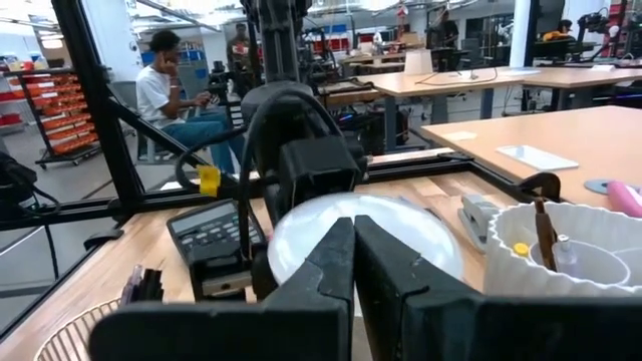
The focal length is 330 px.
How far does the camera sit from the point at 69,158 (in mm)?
3543

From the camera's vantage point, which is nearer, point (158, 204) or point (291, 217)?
point (291, 217)

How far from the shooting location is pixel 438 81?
7.187 ft

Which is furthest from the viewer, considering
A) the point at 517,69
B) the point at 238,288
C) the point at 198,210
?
the point at 517,69

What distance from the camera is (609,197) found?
0.534m

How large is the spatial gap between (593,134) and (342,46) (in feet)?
12.767

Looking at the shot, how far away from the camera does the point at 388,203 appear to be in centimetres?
17.2

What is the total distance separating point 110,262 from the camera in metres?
0.497

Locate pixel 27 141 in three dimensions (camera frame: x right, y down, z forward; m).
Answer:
(-3.404, -0.430, 3.750)

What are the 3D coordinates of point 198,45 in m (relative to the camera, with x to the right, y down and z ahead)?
(-1.615, -1.747, 4.252)

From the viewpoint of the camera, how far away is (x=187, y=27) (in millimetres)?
4246

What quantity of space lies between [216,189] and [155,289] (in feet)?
0.315

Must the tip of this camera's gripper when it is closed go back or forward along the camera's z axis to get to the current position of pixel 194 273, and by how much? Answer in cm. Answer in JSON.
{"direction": "forward", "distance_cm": 9.2}

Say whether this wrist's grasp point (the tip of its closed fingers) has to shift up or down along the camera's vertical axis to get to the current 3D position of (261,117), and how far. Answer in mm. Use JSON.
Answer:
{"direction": "up", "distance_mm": 62}

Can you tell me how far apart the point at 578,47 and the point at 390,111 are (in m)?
1.859

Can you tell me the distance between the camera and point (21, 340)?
0.362 metres

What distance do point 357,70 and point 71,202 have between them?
3.393 meters

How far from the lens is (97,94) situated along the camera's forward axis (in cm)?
58.6

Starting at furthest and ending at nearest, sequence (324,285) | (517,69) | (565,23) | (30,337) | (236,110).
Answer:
(565,23), (517,69), (236,110), (30,337), (324,285)

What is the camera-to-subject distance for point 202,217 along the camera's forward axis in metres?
0.534

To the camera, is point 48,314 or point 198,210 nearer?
point 48,314

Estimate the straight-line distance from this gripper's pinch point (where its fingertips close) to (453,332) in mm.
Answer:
69

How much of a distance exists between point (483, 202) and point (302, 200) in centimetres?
34.7

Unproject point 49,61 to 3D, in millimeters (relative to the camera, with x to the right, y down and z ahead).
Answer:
(-3251, -1403, 3872)

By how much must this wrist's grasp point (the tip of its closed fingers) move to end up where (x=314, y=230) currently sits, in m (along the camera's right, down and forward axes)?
(-0.014, 0.006, 0.047)

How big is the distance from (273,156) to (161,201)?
49.6 cm

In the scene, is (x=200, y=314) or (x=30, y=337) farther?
(x=30, y=337)
